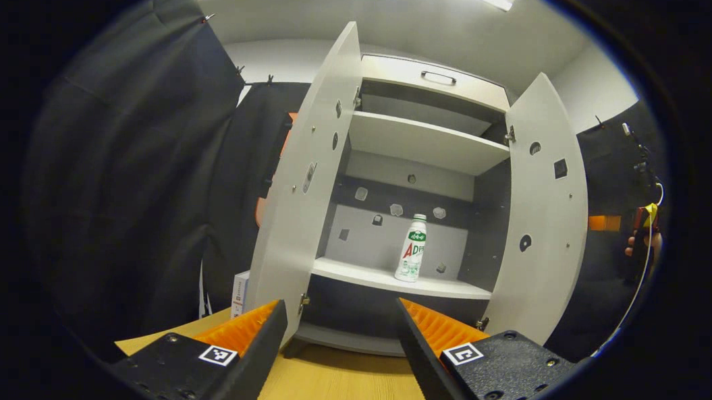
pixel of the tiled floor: No tiled floor visible.
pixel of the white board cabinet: (424,140)
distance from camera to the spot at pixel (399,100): 64.2 cm.
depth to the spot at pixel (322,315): 55.8 cm.
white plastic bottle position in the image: (411,248)
